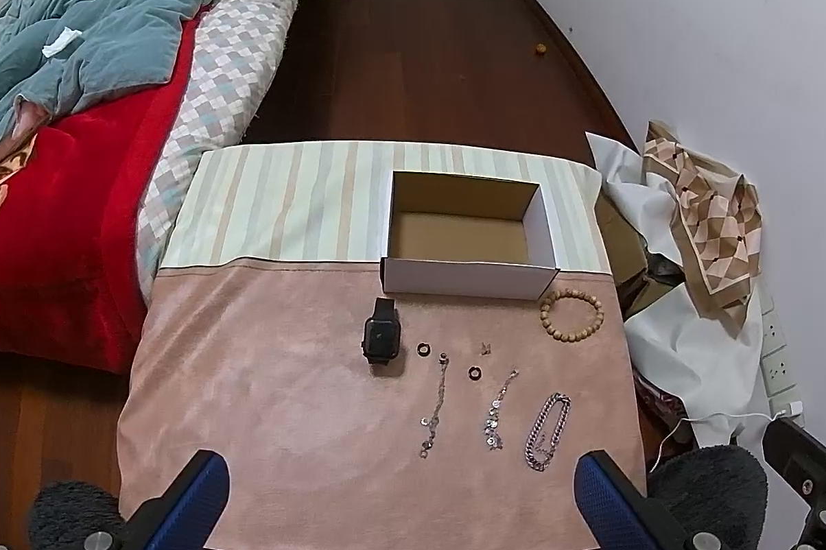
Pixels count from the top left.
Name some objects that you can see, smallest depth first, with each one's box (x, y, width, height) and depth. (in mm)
- black smartwatch: [362, 298, 39, 67]; 391 mm
- silver charm bracelet: [524, 392, 47, 80]; 395 mm
- silver charm bracelet: [484, 369, 35, 82]; 401 mm
- white cardboard box: [381, 171, 177, 129]; 495 mm
- brown checkered bag: [644, 123, 118, 211]; 703 mm

